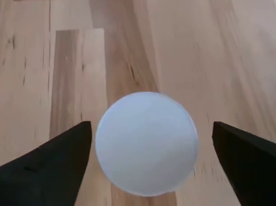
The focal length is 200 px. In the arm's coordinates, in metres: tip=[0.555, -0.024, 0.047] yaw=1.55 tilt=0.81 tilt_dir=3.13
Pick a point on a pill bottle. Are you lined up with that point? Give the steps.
Pill bottle: pixel (147, 144)
Spot straight below the gripper: (155, 127)
Offset right in the image ≈ -0.006 m
Offset up in the image ≈ -0.012 m
Image right, in the arm's axes = (cos(yaw), sin(yaw)) = (cos(1.55), sin(1.55)) = (0.021, 1.000)
Image up, in the arm's axes = (-sin(yaw), cos(yaw)) = (-1.000, 0.021)
Move = offset right * image right + offset up * image up = -0.006 * (0.021, 1.000) + (-0.012) * (-1.000, 0.021) = (0.012, -0.006) m
Goal = tip + move = (0.555, -0.024) + (0.012, -0.006) = (0.567, -0.030) m
Length of the move = sqrt(0.012^2 + (-0.006)^2) = 0.013 m
Lined up (within 0.02 m)? 0.013 < 0.02, so yes
